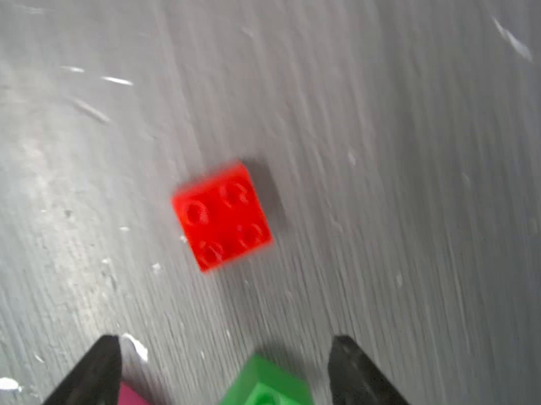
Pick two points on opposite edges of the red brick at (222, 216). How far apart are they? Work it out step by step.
Actual size ~ 3.2 cm
Endpoints: (183, 233), (259, 201)
Size in pixels = sqrt((259 - 183)**2 + (233 - 201)**2) = 82 px
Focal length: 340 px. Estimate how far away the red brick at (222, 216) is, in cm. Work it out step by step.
Depth = focal length * actual size / size in pixels = 340 * 3.2 / 82 = 13.3 cm
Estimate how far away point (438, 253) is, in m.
0.159
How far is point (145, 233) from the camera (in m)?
0.148
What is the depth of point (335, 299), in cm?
15.8
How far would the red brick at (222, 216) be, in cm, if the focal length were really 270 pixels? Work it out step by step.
Depth = focal length * actual size / size in pixels = 270 * 3.2 / 82 = 10.5 cm
